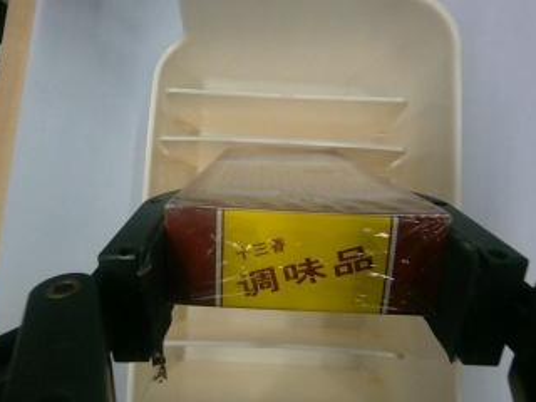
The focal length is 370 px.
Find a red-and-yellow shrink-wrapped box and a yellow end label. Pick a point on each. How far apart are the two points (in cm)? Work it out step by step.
Red-and-yellow shrink-wrapped box: pixel (298, 235), depth ≈ 6.9 cm
Yellow end label: pixel (304, 260), depth ≈ 7.0 cm
Difference in the image plane ≈ 0.5 cm
Depth difference = 7.0 - 6.9 = 0.1 cm
Distance = sqrt(difference in the image plane^2 + depth difference^2) = sqrt(0.5^2 + 0.1^2) = 0.5 cm
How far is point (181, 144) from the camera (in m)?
0.202
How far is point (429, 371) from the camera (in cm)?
15.6
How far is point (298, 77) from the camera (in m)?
0.229
